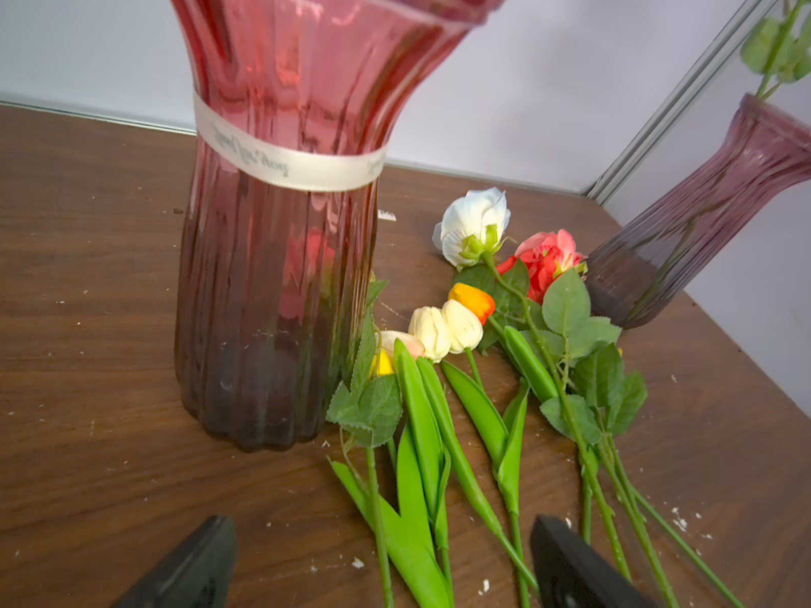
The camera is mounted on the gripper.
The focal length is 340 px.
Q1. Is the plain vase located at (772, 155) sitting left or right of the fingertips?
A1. Relative to the end effector, the plain vase located at (772, 155) falls on the right.

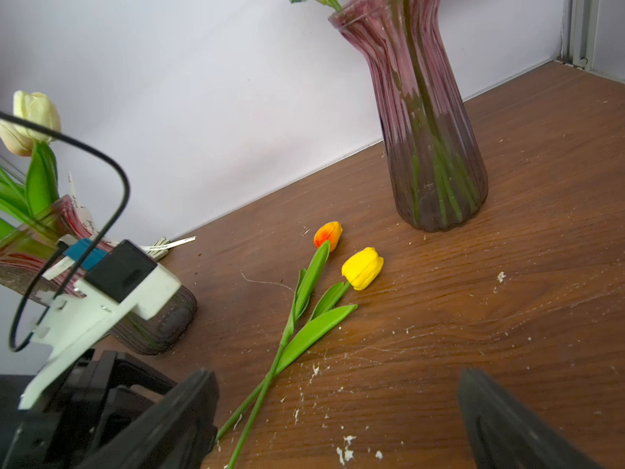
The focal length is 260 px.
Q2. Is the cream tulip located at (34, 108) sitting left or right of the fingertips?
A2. Relative to the end effector, the cream tulip located at (34, 108) falls on the left.

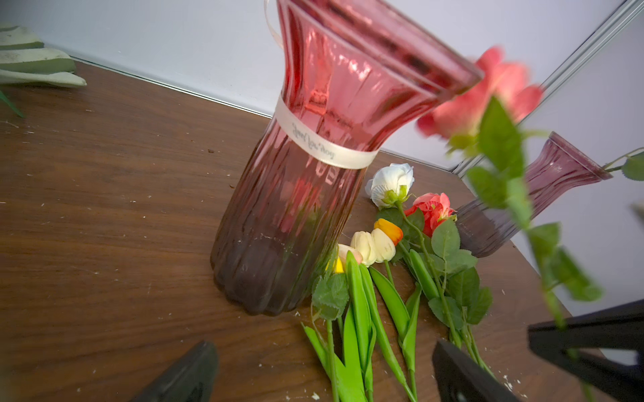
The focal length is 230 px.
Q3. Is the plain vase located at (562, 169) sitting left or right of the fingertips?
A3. Relative to the end effector, the plain vase located at (562, 169) falls on the right.

